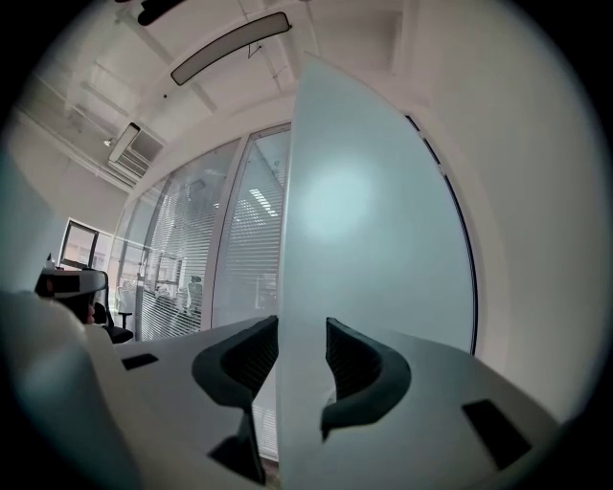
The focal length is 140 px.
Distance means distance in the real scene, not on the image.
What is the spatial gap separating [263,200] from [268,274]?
0.421 m

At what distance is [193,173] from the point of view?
1105 mm

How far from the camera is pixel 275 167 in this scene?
0.851m

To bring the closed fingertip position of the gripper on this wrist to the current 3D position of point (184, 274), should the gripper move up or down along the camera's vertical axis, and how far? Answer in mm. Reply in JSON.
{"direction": "down", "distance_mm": 136}

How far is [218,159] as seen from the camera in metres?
1.047

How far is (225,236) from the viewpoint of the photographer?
2.568 feet

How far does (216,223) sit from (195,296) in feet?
1.527

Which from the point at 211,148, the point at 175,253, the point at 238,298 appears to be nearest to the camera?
the point at 238,298

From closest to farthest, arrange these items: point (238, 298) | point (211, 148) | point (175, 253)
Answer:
1. point (238, 298)
2. point (175, 253)
3. point (211, 148)

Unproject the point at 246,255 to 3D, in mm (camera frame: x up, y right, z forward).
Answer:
(-48, -304, 724)

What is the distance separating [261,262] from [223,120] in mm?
1758

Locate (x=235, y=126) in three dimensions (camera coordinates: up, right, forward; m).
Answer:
(1.201, -0.701, 1.127)

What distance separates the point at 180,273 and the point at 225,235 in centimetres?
46.3

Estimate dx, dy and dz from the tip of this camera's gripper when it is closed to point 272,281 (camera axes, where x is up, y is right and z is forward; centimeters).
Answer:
(-11.5, -14.3, 54.6)

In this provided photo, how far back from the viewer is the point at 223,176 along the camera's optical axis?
37.21 inches

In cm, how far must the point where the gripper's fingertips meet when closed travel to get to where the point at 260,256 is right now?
63.5

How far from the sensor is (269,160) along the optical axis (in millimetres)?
885

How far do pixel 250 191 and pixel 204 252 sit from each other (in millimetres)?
471

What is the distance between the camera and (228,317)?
65.3 centimetres

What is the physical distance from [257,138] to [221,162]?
1.179 ft

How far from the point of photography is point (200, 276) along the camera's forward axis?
0.749 metres

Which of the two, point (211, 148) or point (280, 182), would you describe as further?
point (211, 148)

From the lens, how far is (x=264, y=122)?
103.5cm

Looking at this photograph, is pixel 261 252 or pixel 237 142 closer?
pixel 261 252

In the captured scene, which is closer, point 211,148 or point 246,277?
point 246,277

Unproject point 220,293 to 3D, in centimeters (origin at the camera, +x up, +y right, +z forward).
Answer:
(-25.6, -45.2, 69.5)
